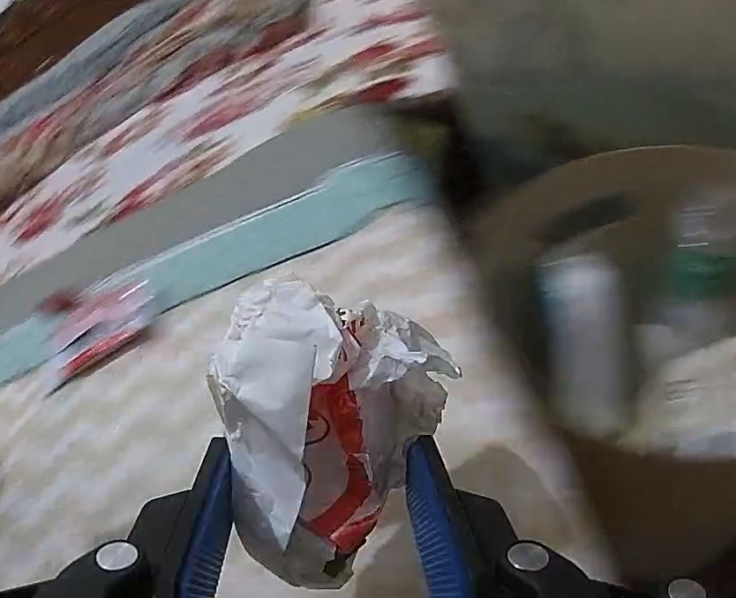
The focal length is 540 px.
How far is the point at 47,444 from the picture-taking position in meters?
0.251

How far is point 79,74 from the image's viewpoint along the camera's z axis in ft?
5.682

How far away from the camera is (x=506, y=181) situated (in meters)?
0.588

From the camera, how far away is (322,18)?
4.469ft

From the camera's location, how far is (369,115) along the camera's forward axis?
1.527 ft

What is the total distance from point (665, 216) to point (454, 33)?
0.967ft

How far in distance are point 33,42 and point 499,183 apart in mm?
2209

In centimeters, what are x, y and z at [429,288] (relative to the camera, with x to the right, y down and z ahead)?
(2.8, -0.5, 24.4)

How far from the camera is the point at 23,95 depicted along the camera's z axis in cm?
169.9

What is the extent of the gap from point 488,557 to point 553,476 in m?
0.087

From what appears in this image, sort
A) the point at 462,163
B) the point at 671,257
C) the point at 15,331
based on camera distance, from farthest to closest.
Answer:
the point at 462,163 → the point at 15,331 → the point at 671,257

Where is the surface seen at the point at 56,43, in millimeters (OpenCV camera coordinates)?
(-1308, -1128, 1877)

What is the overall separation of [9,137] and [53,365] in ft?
5.607

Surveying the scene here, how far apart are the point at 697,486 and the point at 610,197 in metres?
0.196

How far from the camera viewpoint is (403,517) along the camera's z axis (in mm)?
164

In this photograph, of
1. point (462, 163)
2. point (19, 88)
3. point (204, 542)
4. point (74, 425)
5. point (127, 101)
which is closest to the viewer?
point (204, 542)

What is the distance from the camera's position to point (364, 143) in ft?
1.371

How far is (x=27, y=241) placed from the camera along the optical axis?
33.93 inches

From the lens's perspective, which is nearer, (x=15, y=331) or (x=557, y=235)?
(x=557, y=235)

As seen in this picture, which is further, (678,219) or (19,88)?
(19,88)

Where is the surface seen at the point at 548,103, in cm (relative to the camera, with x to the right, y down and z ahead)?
(16.3, -17.5, 44.7)

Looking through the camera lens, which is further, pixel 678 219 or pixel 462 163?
pixel 462 163
